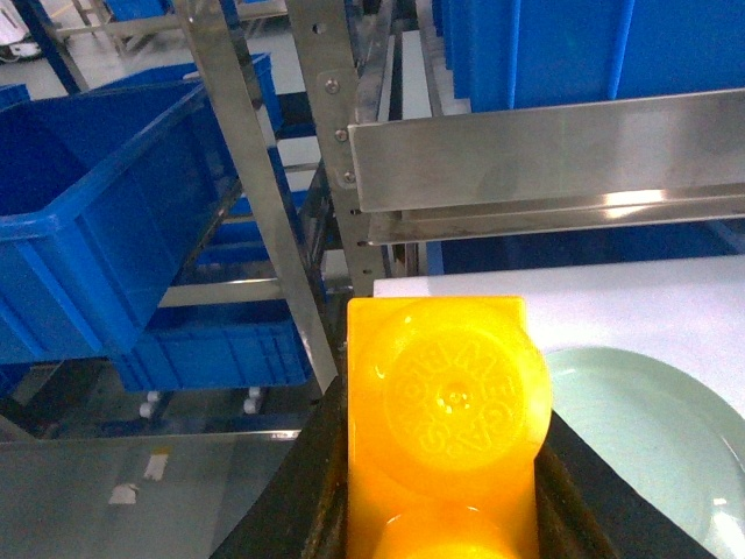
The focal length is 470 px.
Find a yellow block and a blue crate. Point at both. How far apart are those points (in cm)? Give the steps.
Yellow block: pixel (451, 384), depth ≈ 7.2 cm
Blue crate: pixel (120, 175), depth ≈ 47.5 cm
Difference in the image plane ≈ 30.8 cm
Depth difference = 47.5 − 7.2 = 40.3 cm
Total distance = √(difference in the image plane² + depth difference²) = √(30.8² + 40.3²) = 50.7 cm
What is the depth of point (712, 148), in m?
0.316
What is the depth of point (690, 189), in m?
0.362
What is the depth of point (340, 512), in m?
0.074
